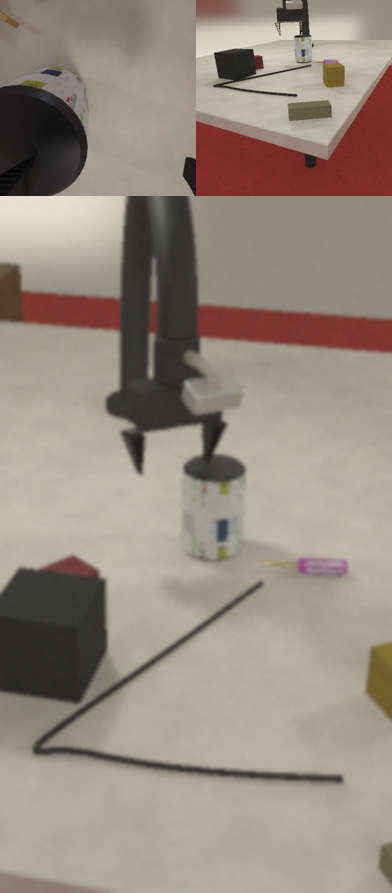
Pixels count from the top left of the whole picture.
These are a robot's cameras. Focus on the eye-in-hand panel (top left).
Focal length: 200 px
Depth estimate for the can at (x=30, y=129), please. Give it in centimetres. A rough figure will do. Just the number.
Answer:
11
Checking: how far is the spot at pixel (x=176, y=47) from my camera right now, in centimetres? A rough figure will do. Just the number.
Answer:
21
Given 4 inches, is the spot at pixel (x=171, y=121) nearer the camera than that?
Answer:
no
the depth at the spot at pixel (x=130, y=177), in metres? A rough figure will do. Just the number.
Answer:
0.24
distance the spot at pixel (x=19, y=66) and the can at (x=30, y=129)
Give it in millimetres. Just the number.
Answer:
120
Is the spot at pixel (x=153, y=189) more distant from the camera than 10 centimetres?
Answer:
yes
